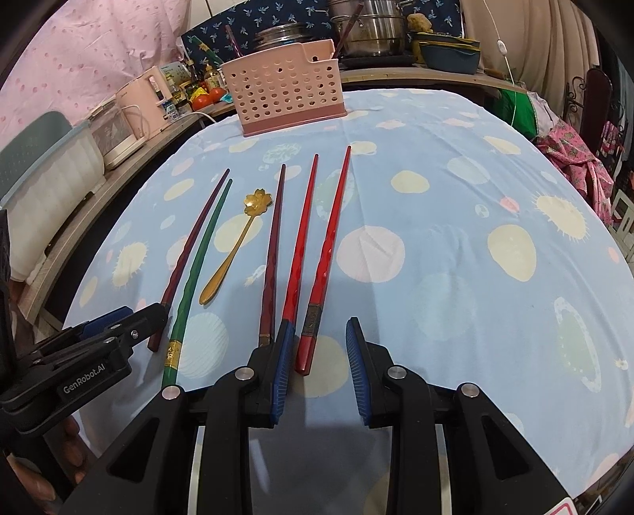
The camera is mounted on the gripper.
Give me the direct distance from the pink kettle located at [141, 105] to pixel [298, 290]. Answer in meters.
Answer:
Close to 0.867 m.
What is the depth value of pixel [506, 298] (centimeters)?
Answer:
Roughly 11.6 cm.
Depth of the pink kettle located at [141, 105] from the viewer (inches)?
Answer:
It's 20.2 in away.
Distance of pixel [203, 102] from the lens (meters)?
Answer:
I'd say 0.729 m.
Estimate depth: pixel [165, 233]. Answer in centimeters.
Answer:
About 23.3 cm from the camera.
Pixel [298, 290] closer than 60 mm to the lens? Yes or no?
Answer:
no
